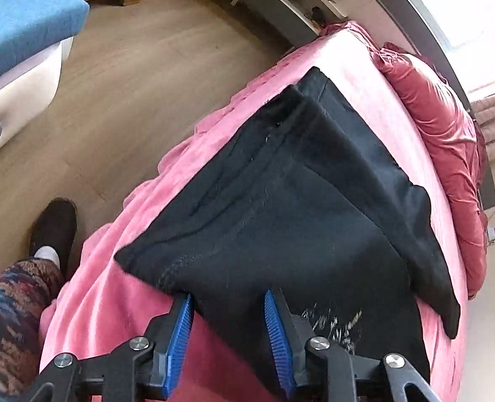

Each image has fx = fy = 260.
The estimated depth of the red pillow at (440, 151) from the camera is 88.2 centimetres.
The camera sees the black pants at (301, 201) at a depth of 16.6 centimetres.
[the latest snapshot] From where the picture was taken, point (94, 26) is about 64.6 centimetres away.
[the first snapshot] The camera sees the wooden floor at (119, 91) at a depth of 63.8 centimetres.
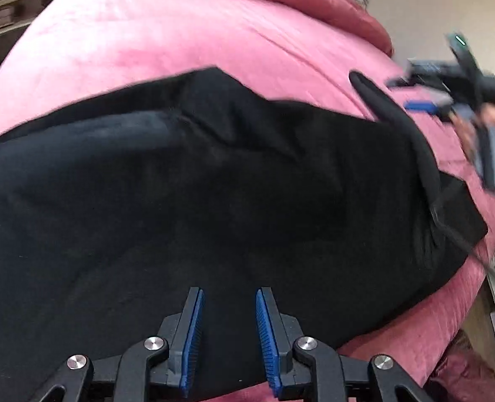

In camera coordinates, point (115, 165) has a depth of 16.4 centimetres.
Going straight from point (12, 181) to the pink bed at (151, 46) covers 26.6 centimetres.
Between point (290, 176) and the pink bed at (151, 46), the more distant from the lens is the pink bed at (151, 46).
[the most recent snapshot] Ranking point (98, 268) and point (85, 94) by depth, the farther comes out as point (85, 94).
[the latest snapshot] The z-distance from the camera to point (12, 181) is 13.3 centimetres.
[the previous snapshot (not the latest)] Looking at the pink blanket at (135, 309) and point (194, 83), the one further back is point (194, 83).
